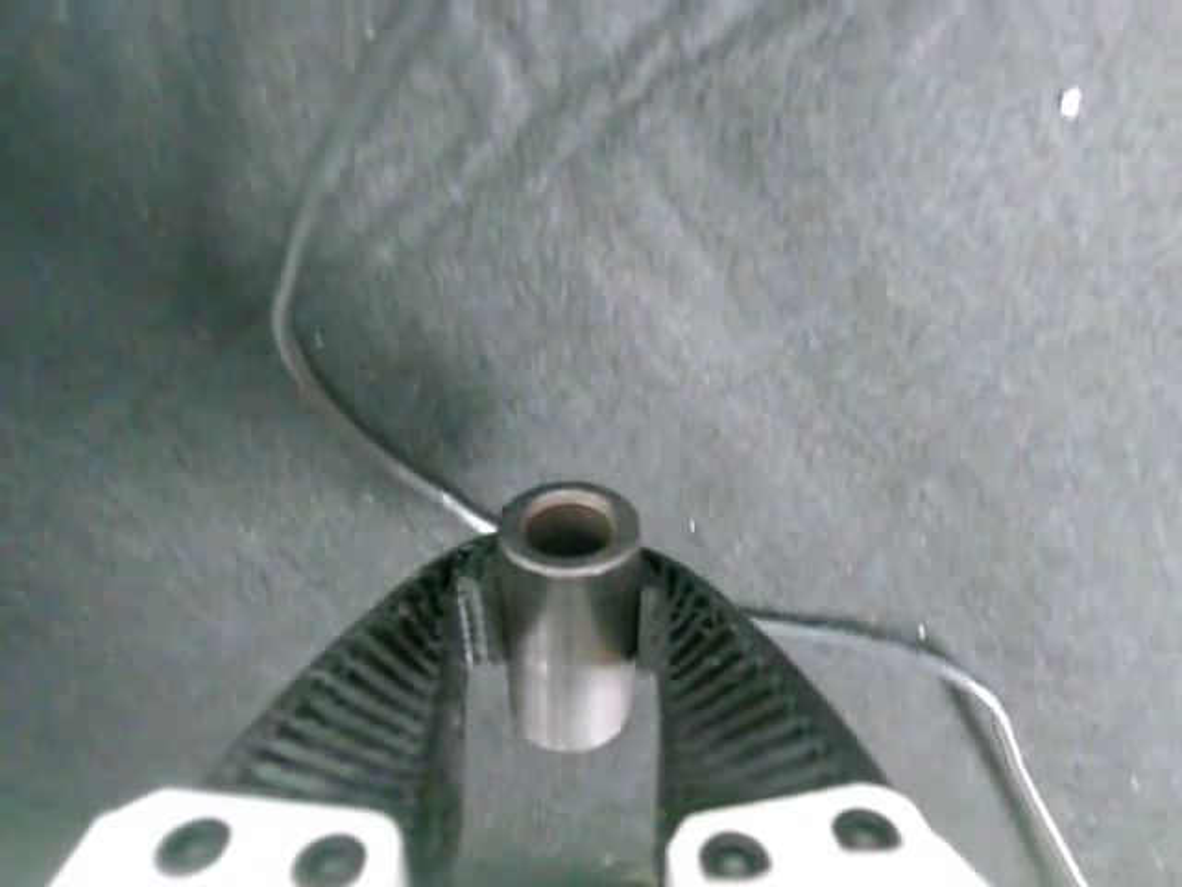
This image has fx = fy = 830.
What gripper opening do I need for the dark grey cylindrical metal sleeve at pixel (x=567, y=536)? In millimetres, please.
19 mm

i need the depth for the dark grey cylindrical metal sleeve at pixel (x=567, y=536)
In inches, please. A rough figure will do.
5 in

